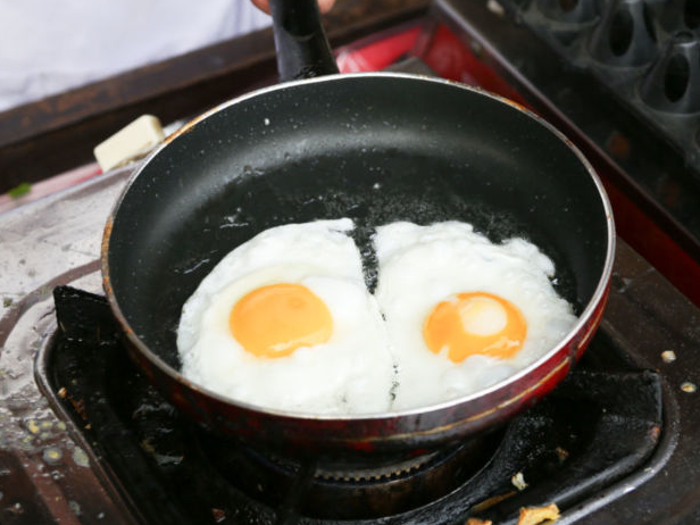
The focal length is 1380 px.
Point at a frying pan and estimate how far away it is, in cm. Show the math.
Location: (366, 185)
Endpoints: (107, 231), (607, 203)
Size in pixels = sqrt((607 - 107)^2 + (231 - 203)^2) = 501 px
Actual size ≈ 24.3 cm
Depth = focal length * actual size / size in pixels = 1380 * 24.3 / 501 = 66.9 cm
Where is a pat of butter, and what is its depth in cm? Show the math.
Location: (130, 142)
Endpoints: (98, 161), (160, 123)
Size in pixels = sqrt((160 - 98)^2 + (161 - 123)^2) = 73 px
Actual size ≈ 4.0 cm
Depth = focal length * actual size / size in pixels = 1380 * 4.0 / 73 = 75.6 cm
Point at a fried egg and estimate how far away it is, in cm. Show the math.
Location: (289, 325)
Endpoints: (189, 298), (389, 355)
Size in pixels = sqrt((389 - 189)^2 + (355 - 298)^2) = 208 px
Actual size ≈ 9.0 cm
Depth = focal length * actual size / size in pixels = 1380 * 9.0 / 208 = 59.7 cm
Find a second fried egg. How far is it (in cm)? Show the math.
Location: (463, 308)
Endpoints: (376, 288), (569, 331)
Size in pixels = sqrt((569 - 376)^2 + (331 - 288)^2) = 198 px
Actual size ≈ 8.7 cm
Depth = focal length * actual size / size in pixels = 1380 * 8.7 / 198 = 60.6 cm
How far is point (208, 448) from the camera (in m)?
0.61
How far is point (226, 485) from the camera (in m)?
0.59
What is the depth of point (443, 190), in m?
0.68
